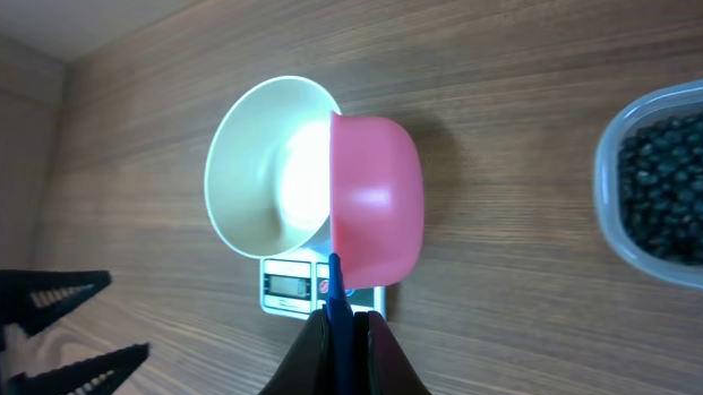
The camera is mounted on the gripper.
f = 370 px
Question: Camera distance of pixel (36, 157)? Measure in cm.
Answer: 79.3 cm.

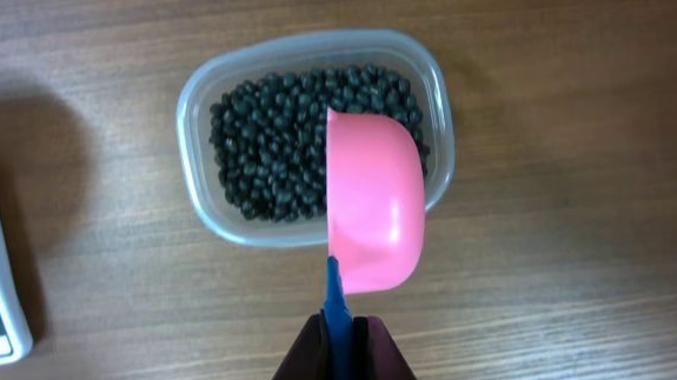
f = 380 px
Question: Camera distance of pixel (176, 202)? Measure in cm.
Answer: 30.1 cm.

